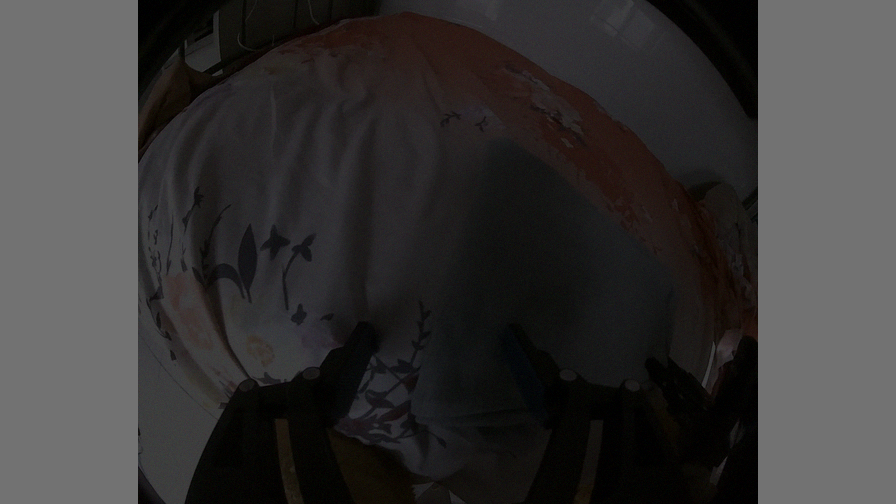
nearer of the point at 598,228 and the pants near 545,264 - The pants near 545,264.
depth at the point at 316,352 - 103 millimetres.
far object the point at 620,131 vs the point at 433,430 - The point at 620,131.
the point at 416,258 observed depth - 138 millimetres.
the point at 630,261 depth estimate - 184 millimetres.
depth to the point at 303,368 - 101 millimetres.
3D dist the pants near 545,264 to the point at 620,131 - 665 millimetres.
